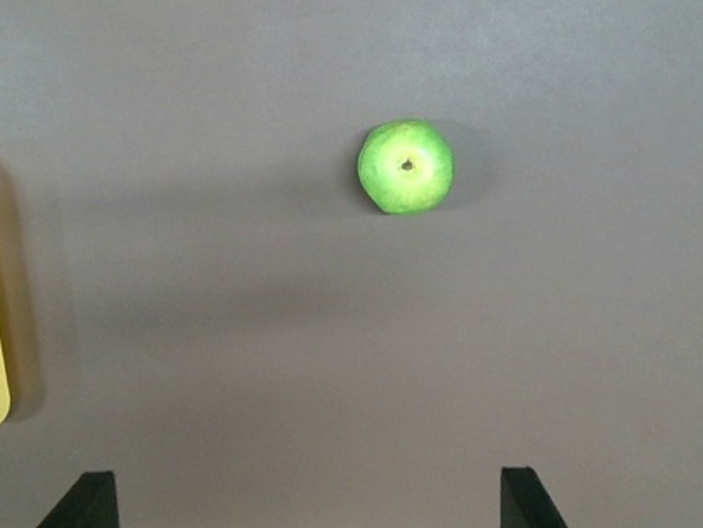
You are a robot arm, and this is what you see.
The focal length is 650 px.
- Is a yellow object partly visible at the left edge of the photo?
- Yes, it is
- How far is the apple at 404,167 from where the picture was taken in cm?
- 49.9 cm
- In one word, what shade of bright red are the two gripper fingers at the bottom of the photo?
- Black
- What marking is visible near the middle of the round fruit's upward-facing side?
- A small dark spot
